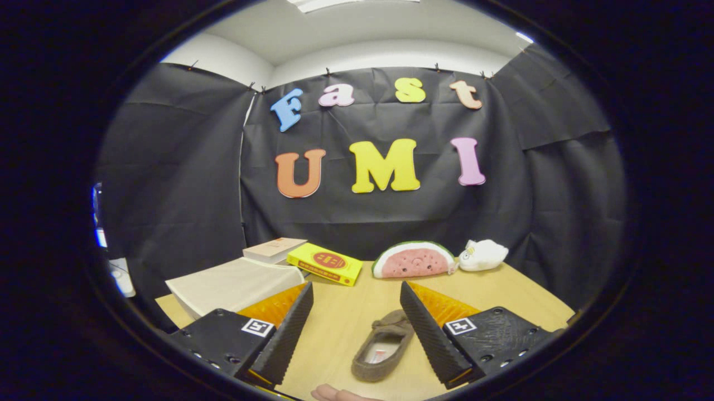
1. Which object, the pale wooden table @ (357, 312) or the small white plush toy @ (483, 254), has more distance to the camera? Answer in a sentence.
From the camera's viewpoint, the farther of the pale wooden table @ (357, 312) and the small white plush toy @ (483, 254) is the small white plush toy.
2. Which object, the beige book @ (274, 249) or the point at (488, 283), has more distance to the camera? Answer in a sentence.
From the camera's viewpoint, the farther of the beige book @ (274, 249) and the point at (488, 283) is the beige book @ (274, 249).
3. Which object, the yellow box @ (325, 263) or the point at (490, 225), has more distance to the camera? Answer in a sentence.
From the camera's viewpoint, the farther of the yellow box @ (325, 263) and the point at (490, 225) is the point at (490, 225).
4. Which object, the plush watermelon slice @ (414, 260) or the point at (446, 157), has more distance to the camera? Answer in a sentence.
From the camera's viewpoint, the farther of the plush watermelon slice @ (414, 260) and the point at (446, 157) is the point at (446, 157).
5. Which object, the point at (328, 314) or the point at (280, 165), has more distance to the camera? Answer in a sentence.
From the camera's viewpoint, the farther of the point at (328, 314) and the point at (280, 165) is the point at (280, 165).
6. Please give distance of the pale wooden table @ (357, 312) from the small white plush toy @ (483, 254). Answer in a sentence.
The real-world distance between the pale wooden table @ (357, 312) and the small white plush toy @ (483, 254) is approximately 480 mm.
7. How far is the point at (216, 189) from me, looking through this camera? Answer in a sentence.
In this image, the depth of the point at (216, 189) is roughly 861 mm.
